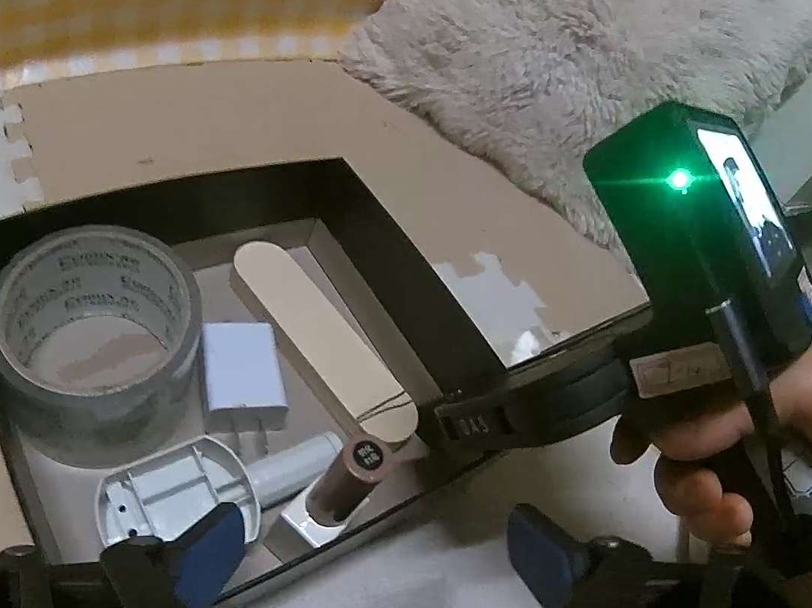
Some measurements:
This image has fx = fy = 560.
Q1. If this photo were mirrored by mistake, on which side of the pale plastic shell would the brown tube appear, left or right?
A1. Left.

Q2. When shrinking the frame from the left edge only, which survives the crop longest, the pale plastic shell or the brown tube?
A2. The brown tube.

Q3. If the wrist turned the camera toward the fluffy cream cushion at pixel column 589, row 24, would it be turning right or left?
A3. Right.

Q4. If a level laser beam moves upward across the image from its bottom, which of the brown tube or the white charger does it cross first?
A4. The brown tube.

